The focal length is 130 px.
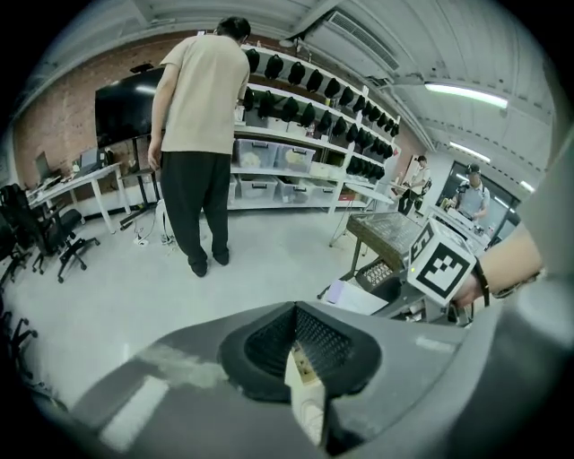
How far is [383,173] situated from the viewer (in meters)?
1.974

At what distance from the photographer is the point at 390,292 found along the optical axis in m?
0.217

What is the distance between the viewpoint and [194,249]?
736mm

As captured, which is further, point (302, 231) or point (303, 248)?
point (302, 231)

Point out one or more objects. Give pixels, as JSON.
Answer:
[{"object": "brick wall", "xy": [54, 135]}, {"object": "big dark screen", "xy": [122, 107]}]

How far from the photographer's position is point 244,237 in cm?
131.2

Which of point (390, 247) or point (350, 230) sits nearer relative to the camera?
point (390, 247)

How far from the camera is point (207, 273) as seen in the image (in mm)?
904

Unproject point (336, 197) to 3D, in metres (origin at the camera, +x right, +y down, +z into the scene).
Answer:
(0.738, -0.577, 2.002)

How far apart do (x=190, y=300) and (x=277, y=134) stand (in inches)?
63.92

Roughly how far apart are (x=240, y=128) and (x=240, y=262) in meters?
1.221

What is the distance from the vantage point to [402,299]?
0.148m

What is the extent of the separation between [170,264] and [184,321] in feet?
1.689

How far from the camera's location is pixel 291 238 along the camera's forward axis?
56.71 inches

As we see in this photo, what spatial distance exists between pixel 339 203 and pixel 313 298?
5.736ft

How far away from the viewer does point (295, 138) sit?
1.288 meters

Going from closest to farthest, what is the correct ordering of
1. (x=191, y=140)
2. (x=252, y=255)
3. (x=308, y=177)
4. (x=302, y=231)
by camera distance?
(x=191, y=140), (x=252, y=255), (x=302, y=231), (x=308, y=177)

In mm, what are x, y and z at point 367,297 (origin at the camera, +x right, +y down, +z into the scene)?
(155, 124, 233)
